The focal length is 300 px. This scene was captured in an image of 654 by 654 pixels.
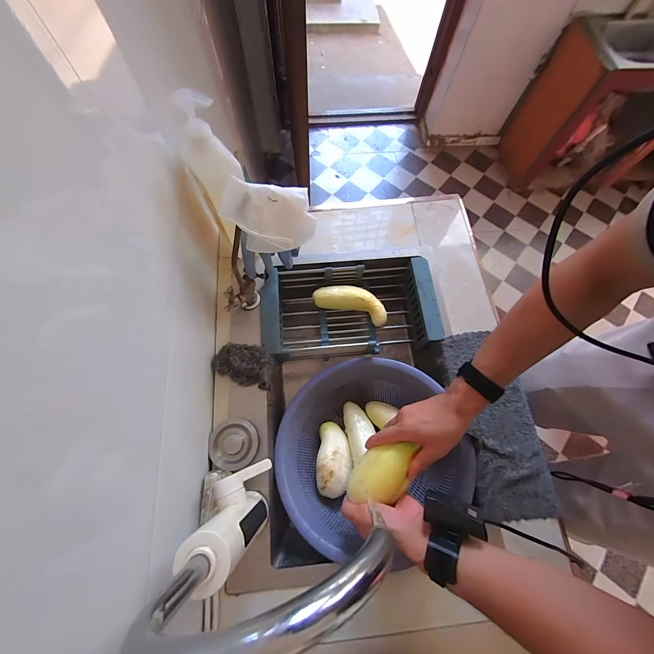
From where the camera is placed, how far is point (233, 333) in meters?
0.638

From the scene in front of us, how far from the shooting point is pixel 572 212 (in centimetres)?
165.1

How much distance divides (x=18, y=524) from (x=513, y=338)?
2.555 feet

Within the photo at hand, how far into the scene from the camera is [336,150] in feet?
5.482

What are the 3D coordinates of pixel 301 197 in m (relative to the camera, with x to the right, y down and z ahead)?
(-0.039, -0.197, 0.452)

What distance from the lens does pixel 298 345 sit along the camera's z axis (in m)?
0.659

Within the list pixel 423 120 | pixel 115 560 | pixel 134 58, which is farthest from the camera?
pixel 423 120

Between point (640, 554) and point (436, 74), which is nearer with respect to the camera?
point (640, 554)

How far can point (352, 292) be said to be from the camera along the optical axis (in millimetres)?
657

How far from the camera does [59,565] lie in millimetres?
451

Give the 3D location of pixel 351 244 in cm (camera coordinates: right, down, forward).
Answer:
(5.4, -18.7, 66.7)

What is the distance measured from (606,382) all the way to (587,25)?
70.12 inches

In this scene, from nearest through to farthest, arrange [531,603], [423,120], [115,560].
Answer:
1. [531,603]
2. [115,560]
3. [423,120]

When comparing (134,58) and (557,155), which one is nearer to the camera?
(134,58)

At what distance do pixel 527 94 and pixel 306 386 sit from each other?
190.5 centimetres

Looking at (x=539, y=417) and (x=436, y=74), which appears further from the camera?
(x=436, y=74)

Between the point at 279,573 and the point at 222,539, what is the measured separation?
220 millimetres

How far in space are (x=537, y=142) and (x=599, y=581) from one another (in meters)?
1.963

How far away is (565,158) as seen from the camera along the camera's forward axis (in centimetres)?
159.5

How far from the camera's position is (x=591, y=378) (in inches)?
20.95

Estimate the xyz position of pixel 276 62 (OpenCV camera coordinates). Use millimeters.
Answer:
(-242, -1256, 1404)

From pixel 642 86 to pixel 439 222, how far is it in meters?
1.472

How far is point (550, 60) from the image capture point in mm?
1393
